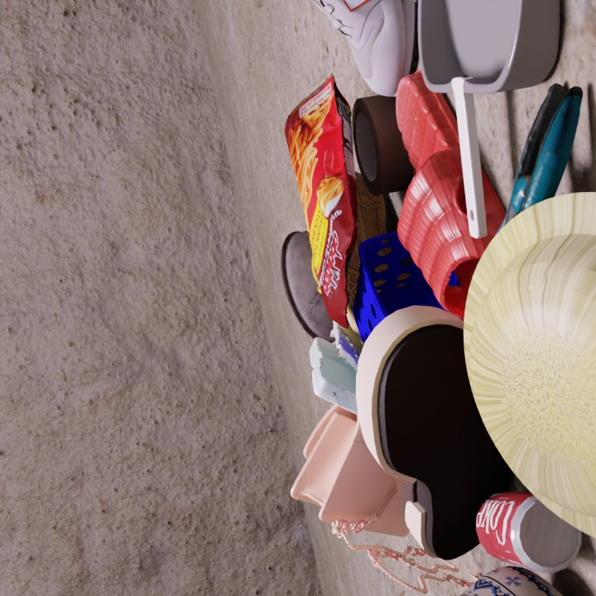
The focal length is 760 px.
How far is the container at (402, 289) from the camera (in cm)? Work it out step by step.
Edge pixels: (394, 231), (364, 340)
True size across the line of sight ≈ 9.9 cm
Apparent size = √((394 − 364)² + (340 − 231)²) = 113 px
Distance from the camera = focal length × true size ÷ apparent size = 760 × 9.9 ÷ 113 = 66.6 cm
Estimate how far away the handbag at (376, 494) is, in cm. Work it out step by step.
Edge pixels: (330, 407), (469, 587)
True size across the line of sight ≈ 22.5 cm
Apparent size = √((469 − 330)² + (587 − 407)²) = 227 px
Distance from the camera = focal length × true size ÷ apparent size = 760 × 22.5 ÷ 227 = 75.3 cm
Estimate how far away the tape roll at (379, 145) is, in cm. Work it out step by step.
Edge pixels: (367, 96), (393, 192)
True size across the line of sight ≈ 9.6 cm
Apparent size = √((393 − 367)² + (192 − 96)²) = 99 px
Distance from the camera = focal length × true size ÷ apparent size = 760 × 9.6 ÷ 99 = 73.7 cm
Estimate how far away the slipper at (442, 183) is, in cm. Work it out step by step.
Edge pixels: (414, 73), (461, 317)
True size across the line of sight ≈ 19.2 cm
Apparent size = √((461 − 414)² + (317 − 73)²) = 248 px
Distance from the camera = focal length × true size ÷ apparent size = 760 × 19.2 ÷ 248 = 58.8 cm
